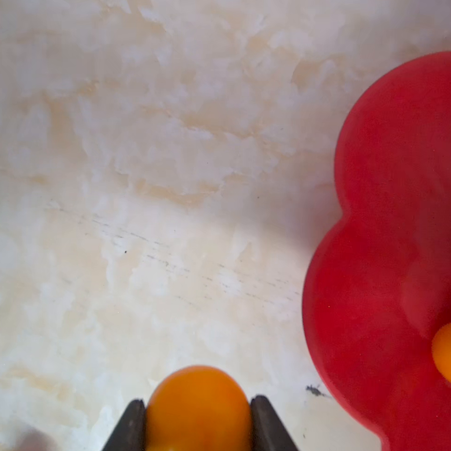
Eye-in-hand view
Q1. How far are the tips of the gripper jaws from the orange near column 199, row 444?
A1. The orange near column 199, row 444 is 1.6 centimetres away.

